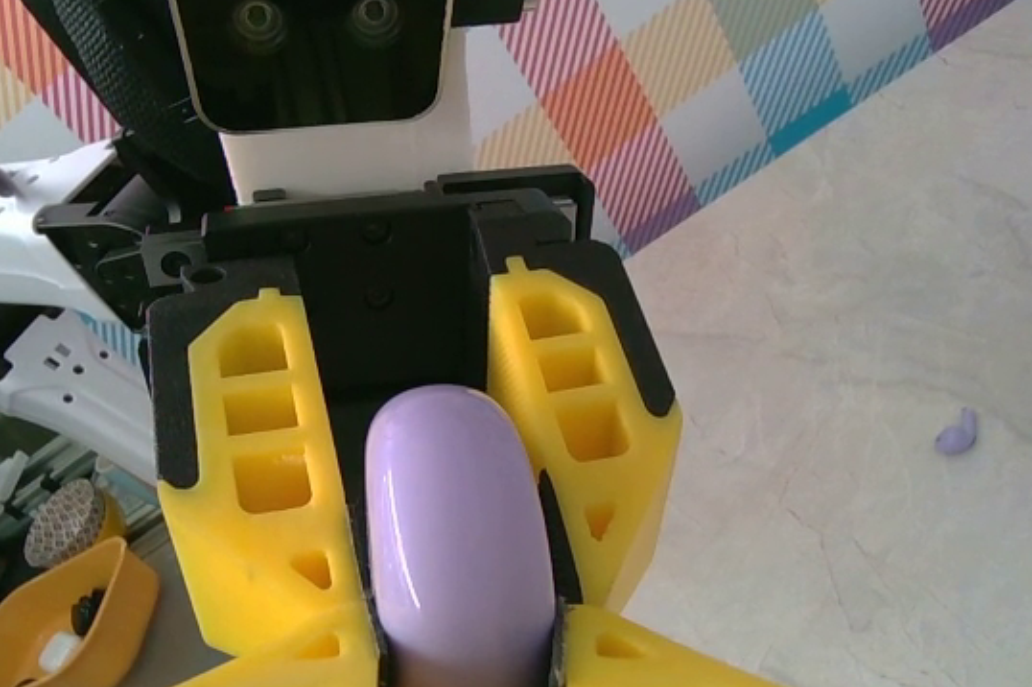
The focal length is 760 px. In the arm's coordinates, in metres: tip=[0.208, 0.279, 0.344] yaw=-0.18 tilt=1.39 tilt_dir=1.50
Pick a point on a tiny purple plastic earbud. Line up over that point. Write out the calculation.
Tiny purple plastic earbud: pixel (956, 430)
Going straight down, the gripper lands at: (471, 653)
Offset right in the picture ~ 0.128 m
Offset up in the picture ~ 0.260 m
Picture right, in the arm's axes = (cos(yaw), sin(yaw)) = (cos(-0.18), sin(-0.18)) = (0.984, -0.179)
Picture up, in the arm's axes = (-sin(yaw), cos(yaw)) = (0.179, 0.984)
Move = offset right * picture right + offset up * picture up = 0.128 * (0.984, -0.179) + 0.260 * (0.179, 0.984) = (0.172, 0.233) m
Goal = tip + move = (0.208, 0.279) + (0.172, 0.233) = (0.380, 0.512) m
Length of the move = sqrt(0.172**2 + 0.233**2) = 0.290 m
Already lined up (within 0.02 m)? 0.290 >= 0.02, so no
